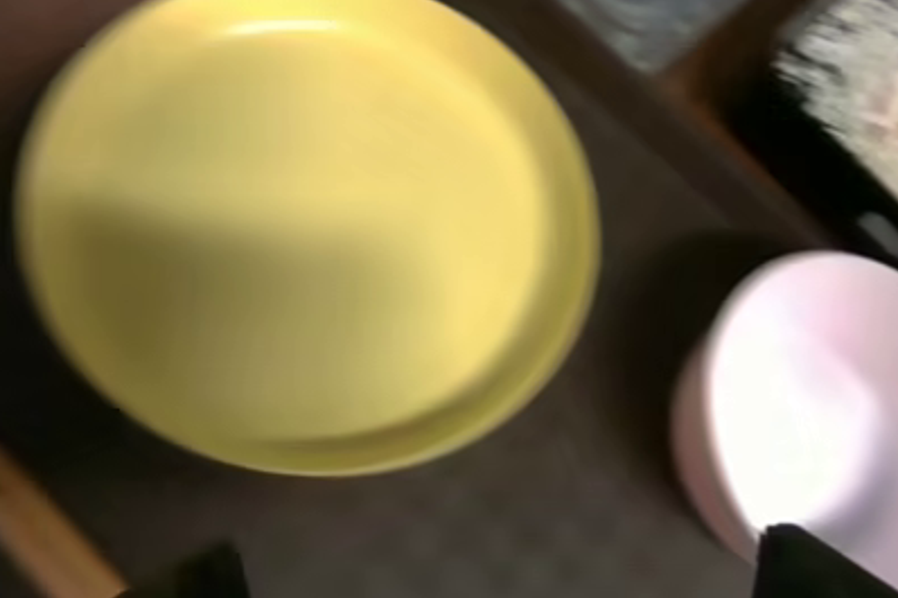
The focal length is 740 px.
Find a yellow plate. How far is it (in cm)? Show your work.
Position in the image: (307, 199)
Edge pixels: (19, 221), (596, 221)
Size in the image = 596 - 19 = 577 px
True size ≈ 18.9 cm
Distance = focal length × true size / size in the image = 740 × 18.9 / 577 = 24.2 cm
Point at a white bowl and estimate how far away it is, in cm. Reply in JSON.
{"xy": [849, 436], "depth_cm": 28.9}
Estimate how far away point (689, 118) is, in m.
0.32
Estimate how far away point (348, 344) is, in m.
0.25
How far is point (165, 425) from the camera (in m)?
0.22
